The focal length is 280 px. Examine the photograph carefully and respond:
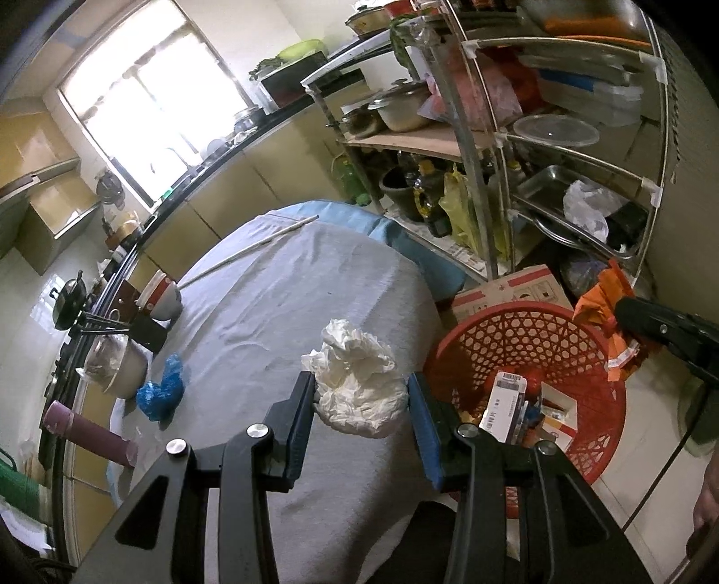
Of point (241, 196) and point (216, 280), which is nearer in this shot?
point (216, 280)

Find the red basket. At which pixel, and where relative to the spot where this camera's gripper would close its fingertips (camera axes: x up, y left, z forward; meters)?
(530, 324), offset (0.015, -0.214, 0.165)

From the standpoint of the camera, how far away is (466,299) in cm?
48.3

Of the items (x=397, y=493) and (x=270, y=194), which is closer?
(x=397, y=493)

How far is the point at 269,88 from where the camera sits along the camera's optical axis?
3.910 ft

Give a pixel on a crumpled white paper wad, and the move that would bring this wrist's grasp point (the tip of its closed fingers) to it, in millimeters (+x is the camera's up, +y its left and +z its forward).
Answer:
[359, 391], offset (1, -1, -21)

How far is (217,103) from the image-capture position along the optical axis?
55.98 inches

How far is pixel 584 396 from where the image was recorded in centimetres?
24.5

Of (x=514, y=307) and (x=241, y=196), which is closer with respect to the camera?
(x=514, y=307)

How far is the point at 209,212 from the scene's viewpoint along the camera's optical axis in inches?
53.53

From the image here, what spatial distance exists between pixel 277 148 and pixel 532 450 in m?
1.659

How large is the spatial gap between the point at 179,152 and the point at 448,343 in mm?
2215

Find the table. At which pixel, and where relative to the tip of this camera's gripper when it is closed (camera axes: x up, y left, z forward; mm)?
(279, 314), offset (26, 117, 264)

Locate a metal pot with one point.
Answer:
[119, 364]

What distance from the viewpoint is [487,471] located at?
59 mm

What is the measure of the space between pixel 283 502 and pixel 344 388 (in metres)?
0.208

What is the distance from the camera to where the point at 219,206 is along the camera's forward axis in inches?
53.91

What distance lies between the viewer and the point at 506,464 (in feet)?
0.207

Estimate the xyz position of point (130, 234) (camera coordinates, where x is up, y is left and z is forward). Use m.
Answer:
(0.512, 1.585, 1.377)

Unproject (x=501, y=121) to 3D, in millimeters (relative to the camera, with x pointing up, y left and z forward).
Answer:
(370, -283, 399)

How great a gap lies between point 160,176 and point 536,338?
7.804 ft
